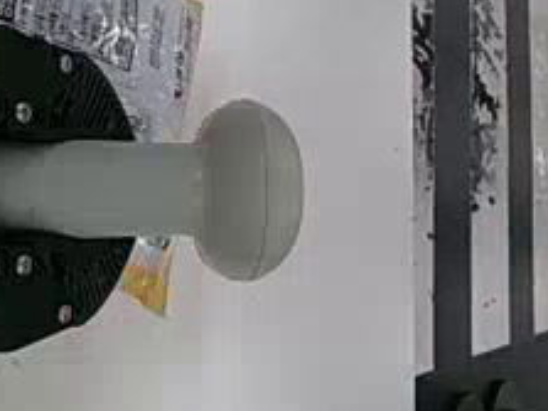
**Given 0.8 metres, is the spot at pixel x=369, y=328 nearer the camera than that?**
yes

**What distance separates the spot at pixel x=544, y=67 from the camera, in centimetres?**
~300.3 centimetres

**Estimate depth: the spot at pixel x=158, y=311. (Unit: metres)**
~0.285 metres

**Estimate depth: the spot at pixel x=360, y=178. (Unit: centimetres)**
~48.0 centimetres

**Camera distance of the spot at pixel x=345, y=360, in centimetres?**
~46.0 centimetres

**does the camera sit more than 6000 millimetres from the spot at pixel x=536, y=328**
no

